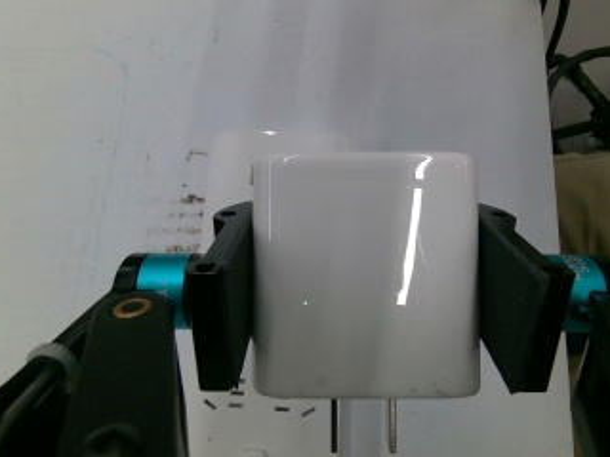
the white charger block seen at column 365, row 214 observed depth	7 cm.
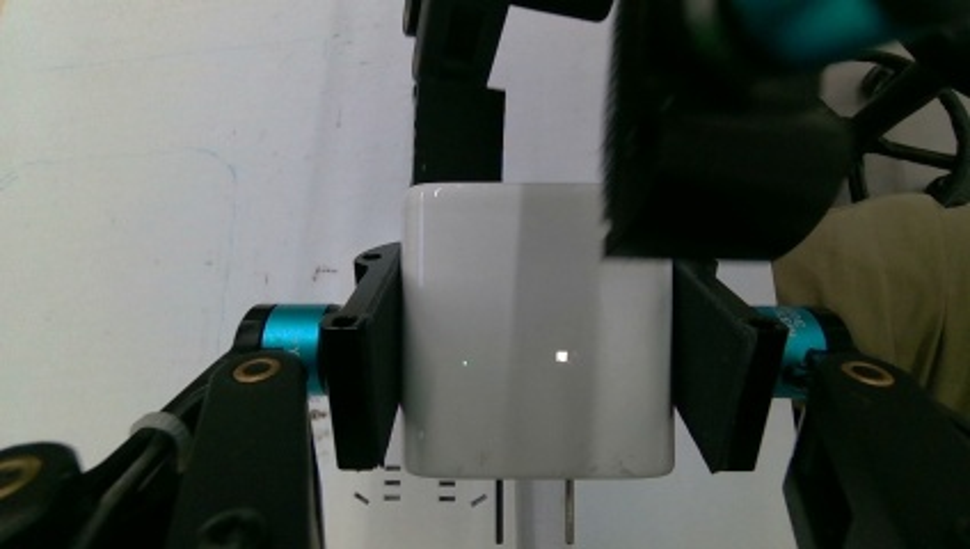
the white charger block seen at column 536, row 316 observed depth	8 cm.
